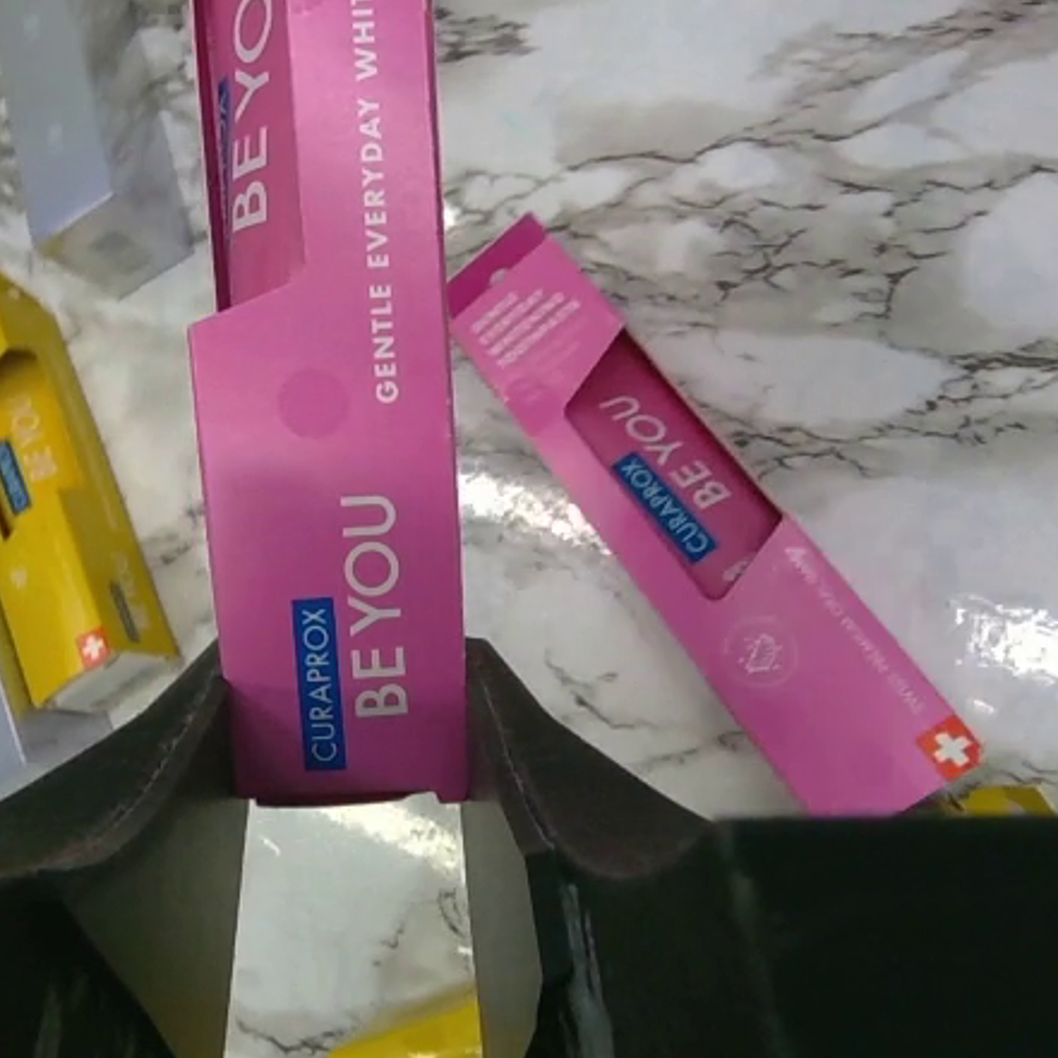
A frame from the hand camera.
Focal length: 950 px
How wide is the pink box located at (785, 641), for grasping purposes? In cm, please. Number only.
3.8
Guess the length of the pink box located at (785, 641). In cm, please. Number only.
17.0
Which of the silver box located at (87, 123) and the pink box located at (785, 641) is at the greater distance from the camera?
silver box
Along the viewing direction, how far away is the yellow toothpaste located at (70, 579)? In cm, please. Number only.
29.5
